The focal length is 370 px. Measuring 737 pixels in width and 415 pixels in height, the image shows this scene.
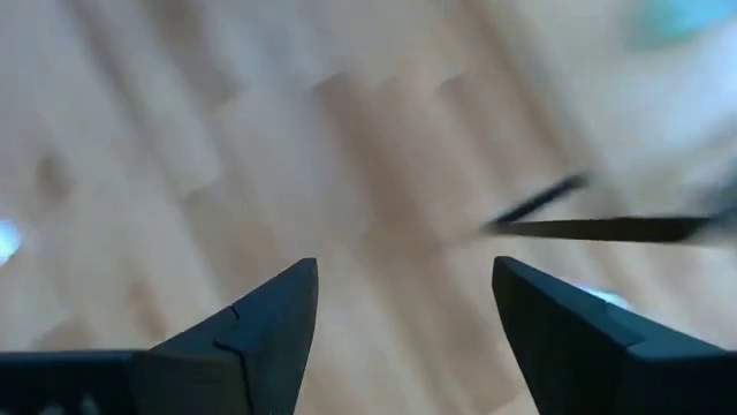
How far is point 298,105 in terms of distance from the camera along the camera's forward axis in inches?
11.21

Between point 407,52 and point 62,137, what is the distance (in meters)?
0.27

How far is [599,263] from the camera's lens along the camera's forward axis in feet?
0.98

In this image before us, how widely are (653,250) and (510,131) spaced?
0.501ft

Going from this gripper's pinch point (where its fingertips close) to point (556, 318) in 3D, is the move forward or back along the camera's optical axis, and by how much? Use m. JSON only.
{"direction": "back", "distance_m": 0.034}

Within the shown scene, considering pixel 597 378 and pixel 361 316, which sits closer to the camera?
pixel 597 378

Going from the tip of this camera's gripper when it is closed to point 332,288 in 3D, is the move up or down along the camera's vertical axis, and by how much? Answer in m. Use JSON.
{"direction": "down", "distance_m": 0.041}

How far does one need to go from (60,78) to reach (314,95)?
0.19 meters

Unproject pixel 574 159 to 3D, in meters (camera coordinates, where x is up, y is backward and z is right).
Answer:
(0.040, -0.300, 0.160)

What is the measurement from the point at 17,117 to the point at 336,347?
0.943ft

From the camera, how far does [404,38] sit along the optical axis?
294 mm

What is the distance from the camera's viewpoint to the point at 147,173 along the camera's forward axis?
0.27 m

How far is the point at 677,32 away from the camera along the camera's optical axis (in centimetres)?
31.3

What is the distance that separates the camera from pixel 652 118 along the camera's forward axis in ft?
1.01

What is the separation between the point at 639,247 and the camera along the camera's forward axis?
0.985 feet

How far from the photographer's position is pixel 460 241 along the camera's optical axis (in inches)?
11.39

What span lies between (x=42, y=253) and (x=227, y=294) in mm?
135

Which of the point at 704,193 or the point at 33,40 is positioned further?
the point at 704,193

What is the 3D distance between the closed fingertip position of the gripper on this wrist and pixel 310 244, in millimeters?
181

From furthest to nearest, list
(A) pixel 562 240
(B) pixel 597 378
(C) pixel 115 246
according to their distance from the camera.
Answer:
(A) pixel 562 240
(C) pixel 115 246
(B) pixel 597 378

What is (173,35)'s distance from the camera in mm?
280

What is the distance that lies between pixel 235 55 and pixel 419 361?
0.27 meters

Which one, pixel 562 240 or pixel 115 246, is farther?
pixel 562 240

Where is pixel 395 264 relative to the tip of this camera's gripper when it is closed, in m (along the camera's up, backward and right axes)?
(-0.024, -0.175, 0.004)

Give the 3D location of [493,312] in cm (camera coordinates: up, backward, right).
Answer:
(-8.1, -28.9, 9.0)

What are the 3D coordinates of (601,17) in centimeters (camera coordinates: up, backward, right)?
(16.0, -30.8, 18.8)

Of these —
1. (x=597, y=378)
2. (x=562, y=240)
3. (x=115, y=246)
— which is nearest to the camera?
(x=597, y=378)
